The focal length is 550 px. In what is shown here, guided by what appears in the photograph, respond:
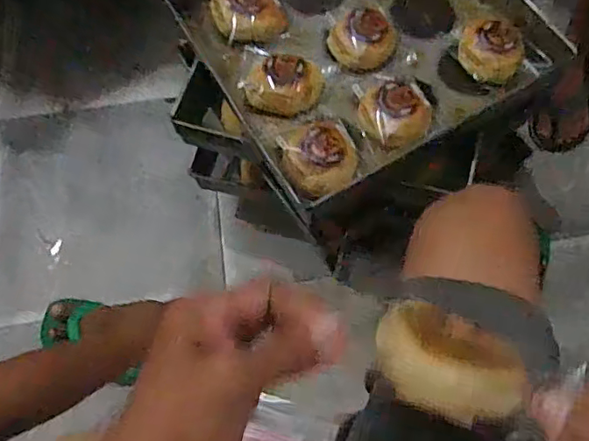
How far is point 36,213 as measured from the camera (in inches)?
40.71

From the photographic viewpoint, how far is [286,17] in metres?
0.774

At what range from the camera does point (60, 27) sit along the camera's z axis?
1.110 m

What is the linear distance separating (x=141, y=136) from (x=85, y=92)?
6.89 inches

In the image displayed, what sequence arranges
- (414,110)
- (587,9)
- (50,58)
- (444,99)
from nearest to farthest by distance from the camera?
(414,110), (444,99), (587,9), (50,58)

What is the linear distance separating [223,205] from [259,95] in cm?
31.8

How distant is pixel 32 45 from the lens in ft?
3.659

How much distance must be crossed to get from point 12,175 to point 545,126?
1.015 meters

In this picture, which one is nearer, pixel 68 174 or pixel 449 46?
pixel 449 46

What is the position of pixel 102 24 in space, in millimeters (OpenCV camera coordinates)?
(-369, -382, 1095)

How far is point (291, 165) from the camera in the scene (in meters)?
0.689

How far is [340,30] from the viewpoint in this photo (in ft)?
2.467

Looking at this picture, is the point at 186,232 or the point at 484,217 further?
the point at 186,232

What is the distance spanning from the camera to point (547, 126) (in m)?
1.048

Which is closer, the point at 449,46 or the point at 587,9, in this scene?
the point at 449,46

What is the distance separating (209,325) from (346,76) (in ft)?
1.782

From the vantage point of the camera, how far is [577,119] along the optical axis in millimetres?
1029

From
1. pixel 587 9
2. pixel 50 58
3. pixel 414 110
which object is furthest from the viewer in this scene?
pixel 50 58

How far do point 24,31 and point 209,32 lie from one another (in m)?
0.514

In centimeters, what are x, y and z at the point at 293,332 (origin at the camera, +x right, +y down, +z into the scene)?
(0.0, 5.8, 29.3)

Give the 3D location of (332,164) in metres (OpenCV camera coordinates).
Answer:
(0.047, -0.068, 0.659)

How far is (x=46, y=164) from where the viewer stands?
105.5 cm

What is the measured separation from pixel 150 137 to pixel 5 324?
0.396 meters
